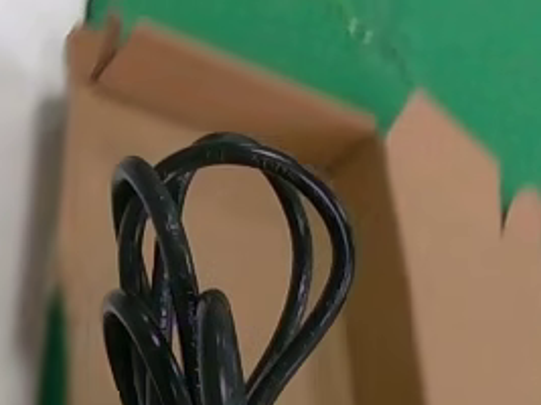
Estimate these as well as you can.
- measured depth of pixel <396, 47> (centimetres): 68.1
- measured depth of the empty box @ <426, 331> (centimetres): 45.1
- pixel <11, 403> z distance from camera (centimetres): 33.9
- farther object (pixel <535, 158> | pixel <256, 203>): pixel <535, 158>
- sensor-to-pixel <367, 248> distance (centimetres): 48.8
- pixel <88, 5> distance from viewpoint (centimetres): 49.6
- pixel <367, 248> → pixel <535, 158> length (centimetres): 30.1
